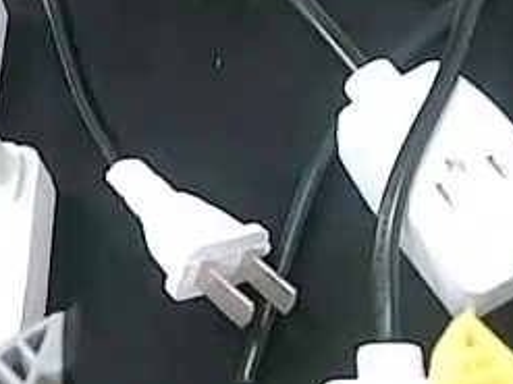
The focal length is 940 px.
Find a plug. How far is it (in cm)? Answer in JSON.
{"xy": [210, 254], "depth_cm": 19.1}
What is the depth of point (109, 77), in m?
0.24
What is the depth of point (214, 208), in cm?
20.2
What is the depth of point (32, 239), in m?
0.20
